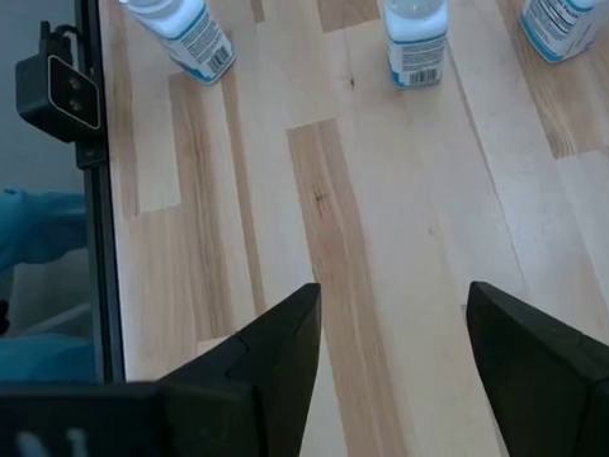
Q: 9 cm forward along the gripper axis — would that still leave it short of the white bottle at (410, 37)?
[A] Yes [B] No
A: [A]
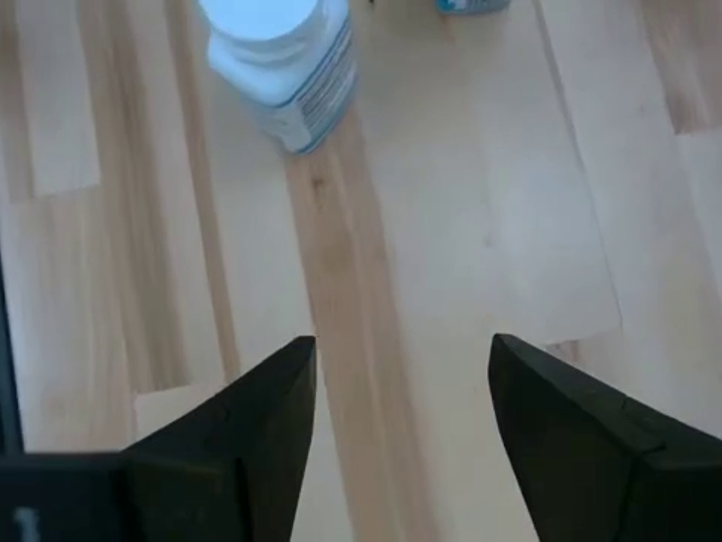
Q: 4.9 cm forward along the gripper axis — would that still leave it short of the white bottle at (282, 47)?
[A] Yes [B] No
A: [A]
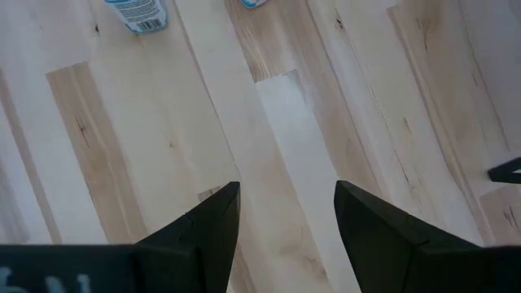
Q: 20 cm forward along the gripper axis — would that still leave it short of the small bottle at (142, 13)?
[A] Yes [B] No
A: [B]
